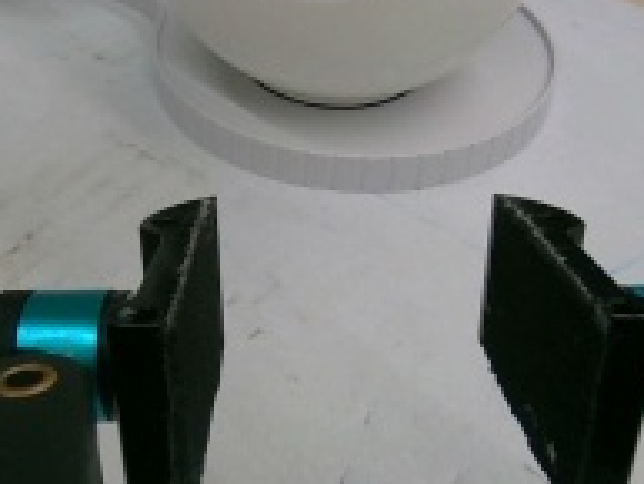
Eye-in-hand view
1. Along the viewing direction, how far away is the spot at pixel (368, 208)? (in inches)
10.1
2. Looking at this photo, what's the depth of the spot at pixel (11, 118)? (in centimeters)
28.5
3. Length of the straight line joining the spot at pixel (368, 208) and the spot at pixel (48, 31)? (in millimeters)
182
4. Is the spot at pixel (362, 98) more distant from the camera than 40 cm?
No
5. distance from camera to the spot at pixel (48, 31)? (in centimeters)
33.3
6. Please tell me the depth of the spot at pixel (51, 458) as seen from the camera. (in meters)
0.061
